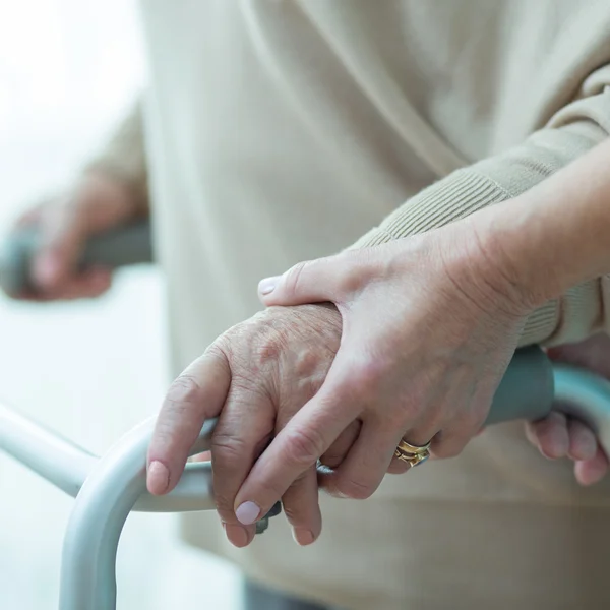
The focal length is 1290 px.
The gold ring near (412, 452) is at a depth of 74.6 centimetres.
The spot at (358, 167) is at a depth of 96.7 centimetres.
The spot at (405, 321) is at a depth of 70.1 centimetres.
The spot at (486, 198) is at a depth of 76.8 centimetres.
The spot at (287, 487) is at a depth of 70.5 centimetres.
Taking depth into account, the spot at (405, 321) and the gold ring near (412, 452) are 8.9 centimetres apart.
